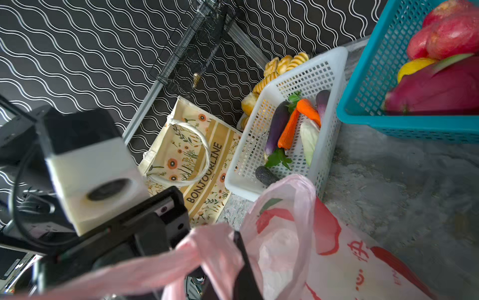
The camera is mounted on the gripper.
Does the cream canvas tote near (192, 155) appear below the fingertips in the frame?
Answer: no
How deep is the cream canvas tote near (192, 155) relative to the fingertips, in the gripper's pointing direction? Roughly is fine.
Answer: 39 cm
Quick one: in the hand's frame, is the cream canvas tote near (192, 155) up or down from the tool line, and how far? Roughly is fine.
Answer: 17 cm down
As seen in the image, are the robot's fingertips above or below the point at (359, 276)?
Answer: above
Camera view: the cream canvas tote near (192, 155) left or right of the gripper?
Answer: left
